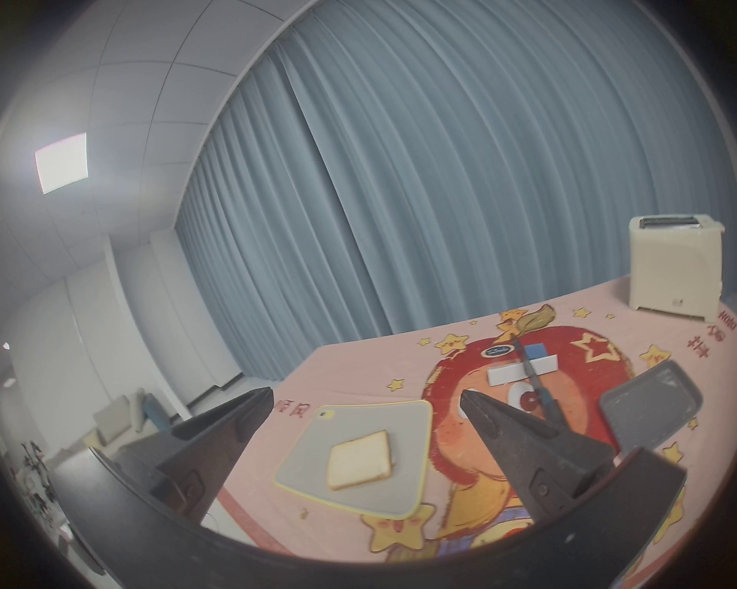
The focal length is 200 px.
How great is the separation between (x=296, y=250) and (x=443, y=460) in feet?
4.514

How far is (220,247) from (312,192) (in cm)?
146.9

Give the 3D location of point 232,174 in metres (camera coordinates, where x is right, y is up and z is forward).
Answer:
(-1.189, 1.054, 1.371)

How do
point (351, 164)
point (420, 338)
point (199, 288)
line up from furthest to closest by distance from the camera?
1. point (199, 288)
2. point (351, 164)
3. point (420, 338)

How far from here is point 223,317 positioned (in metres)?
2.446

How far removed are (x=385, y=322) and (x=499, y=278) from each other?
0.675 metres

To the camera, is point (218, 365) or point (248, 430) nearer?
point (248, 430)

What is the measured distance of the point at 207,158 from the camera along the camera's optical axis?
1.486 m

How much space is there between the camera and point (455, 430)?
24.0cm

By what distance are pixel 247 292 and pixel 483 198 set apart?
2.089 metres

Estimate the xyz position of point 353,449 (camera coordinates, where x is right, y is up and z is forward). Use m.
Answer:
(-0.022, -0.240, 0.260)

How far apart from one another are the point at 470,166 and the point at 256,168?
1442mm

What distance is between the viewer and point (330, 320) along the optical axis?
4.693 feet

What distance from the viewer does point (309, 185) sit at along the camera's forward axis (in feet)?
3.556

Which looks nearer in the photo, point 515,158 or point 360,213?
point 515,158

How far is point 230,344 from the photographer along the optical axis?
269.6 centimetres

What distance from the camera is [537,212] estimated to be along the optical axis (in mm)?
654

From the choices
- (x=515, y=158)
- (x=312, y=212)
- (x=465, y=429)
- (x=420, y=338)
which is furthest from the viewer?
(x=312, y=212)

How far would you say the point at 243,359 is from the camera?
2632mm

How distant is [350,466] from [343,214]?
110.3cm

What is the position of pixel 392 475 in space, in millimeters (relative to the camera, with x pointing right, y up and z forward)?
(32, -243, 209)

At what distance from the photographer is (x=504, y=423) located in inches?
2.39

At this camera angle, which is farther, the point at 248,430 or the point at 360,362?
the point at 360,362
